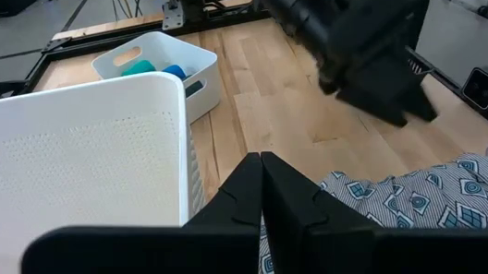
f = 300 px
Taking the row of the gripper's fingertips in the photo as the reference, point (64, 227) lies below it.
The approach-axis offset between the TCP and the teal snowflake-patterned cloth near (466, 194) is 10.2 centimetres.
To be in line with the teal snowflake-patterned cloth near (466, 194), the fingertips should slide 17.4 centimetres right.
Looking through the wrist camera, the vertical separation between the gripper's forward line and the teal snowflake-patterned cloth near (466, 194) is 8.7 centimetres down.
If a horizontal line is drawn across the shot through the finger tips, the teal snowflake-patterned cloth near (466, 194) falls below it.
